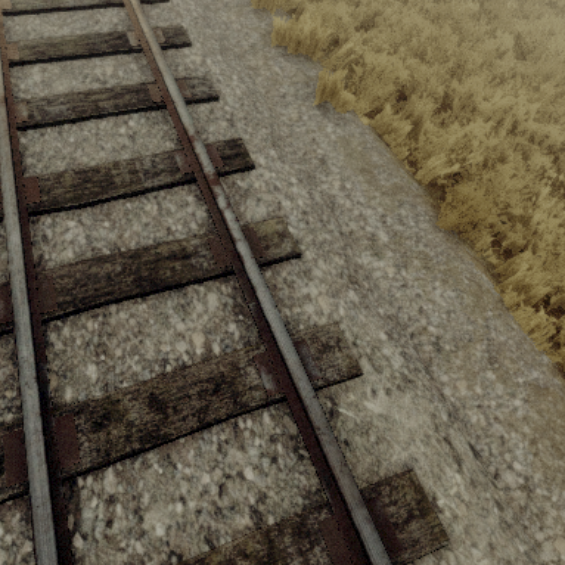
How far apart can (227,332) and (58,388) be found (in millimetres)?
1141

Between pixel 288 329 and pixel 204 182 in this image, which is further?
pixel 204 182

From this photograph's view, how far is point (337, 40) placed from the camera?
266 inches

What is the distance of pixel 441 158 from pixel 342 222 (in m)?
1.71

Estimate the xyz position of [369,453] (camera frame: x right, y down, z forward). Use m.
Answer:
(0.51, 1.02, 3.12)

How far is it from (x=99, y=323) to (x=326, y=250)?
6.03 ft

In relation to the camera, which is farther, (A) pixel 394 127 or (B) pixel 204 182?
(A) pixel 394 127

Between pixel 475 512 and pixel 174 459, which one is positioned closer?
pixel 174 459

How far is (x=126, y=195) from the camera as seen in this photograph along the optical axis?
12.2 ft

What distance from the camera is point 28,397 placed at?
8.72 ft

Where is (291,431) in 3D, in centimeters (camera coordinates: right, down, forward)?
(4, 90, 309)

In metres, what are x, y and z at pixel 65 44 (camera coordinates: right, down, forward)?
(-2.32, -2.54, 4.56)

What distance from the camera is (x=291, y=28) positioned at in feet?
17.2

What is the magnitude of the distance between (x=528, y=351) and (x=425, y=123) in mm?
2905

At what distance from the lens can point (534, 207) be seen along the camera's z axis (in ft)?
16.6

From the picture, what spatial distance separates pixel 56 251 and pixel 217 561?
227cm

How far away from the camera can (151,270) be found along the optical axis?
3.41 m

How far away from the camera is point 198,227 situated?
3.74 metres

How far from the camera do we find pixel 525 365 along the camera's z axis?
3847 millimetres

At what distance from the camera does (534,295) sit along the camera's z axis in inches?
181

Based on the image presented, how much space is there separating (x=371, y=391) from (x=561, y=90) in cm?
524

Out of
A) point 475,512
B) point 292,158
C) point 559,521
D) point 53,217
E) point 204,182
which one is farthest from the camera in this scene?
point 292,158

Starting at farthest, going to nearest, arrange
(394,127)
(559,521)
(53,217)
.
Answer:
(394,127), (53,217), (559,521)
